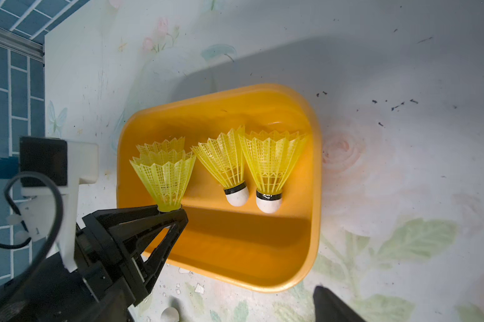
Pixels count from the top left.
Relative to where the gripper currently aims, the neon shuttlecock @ <163, 168> lies 4.8 centimetres left and 0.6 centimetres up.
The remaining forward travel before the fingers are even with the neon shuttlecock @ <163, 168> is 12.0 centimetres.
